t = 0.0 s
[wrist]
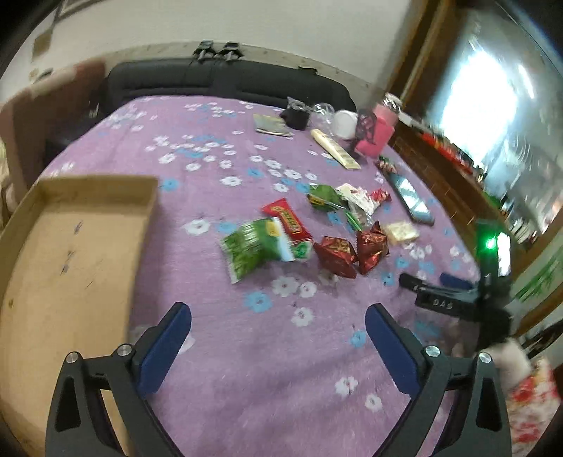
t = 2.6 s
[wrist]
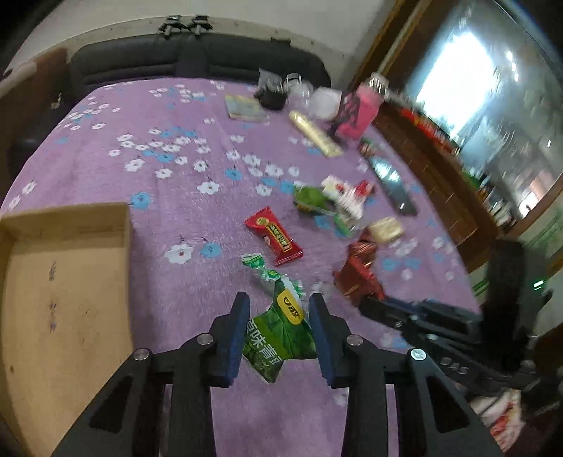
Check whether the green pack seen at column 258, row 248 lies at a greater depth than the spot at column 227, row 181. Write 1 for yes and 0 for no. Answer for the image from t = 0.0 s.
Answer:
0
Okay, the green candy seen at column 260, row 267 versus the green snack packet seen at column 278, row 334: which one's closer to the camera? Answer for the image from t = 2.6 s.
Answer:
green snack packet
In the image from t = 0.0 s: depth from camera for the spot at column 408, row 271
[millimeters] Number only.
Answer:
259
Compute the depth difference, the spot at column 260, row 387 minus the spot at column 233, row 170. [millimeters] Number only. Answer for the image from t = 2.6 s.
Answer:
-124
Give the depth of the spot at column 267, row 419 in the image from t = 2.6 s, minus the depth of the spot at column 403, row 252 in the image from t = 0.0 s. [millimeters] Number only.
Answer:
-150
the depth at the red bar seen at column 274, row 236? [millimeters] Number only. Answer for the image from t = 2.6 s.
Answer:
221
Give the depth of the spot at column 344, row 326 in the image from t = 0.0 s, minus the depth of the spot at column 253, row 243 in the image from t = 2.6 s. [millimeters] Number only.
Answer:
-39
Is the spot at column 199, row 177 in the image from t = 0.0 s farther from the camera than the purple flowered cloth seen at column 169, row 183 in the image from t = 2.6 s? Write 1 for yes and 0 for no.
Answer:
1
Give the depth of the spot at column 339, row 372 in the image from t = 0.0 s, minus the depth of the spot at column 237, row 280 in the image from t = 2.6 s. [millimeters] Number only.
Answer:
-43
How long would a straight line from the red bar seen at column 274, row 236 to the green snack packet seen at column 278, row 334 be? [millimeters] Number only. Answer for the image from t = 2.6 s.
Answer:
123
